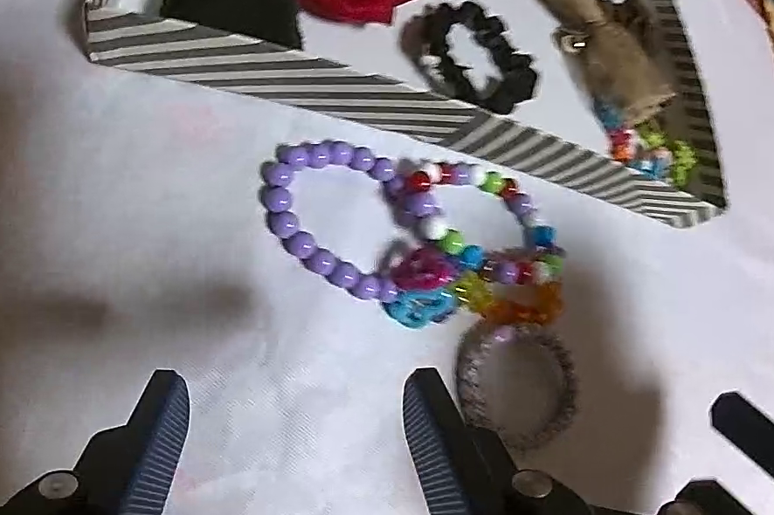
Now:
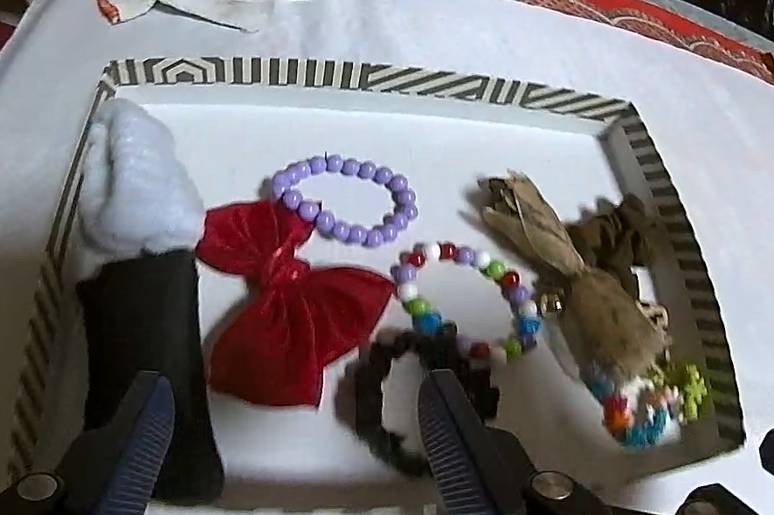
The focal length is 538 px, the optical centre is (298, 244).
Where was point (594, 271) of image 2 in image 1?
[613, 24]
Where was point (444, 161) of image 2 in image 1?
out of view
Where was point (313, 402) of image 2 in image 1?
[386, 24]
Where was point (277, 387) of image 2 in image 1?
[357, 2]
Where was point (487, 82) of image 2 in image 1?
out of view
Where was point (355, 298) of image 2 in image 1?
out of view
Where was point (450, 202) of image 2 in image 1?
out of view
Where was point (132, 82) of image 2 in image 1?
out of view
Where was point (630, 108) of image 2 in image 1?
out of view
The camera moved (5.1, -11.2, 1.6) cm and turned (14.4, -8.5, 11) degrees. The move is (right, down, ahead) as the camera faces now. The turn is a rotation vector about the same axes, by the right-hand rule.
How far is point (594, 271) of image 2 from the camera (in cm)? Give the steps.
In image 1: (613, 24)
Lens distortion: too large to triangulate
Depth by eye ≈ 23.4 cm
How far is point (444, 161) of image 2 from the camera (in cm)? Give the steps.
In image 1: out of view, so can't triangulate
Depth by eye ≈ 30.0 cm
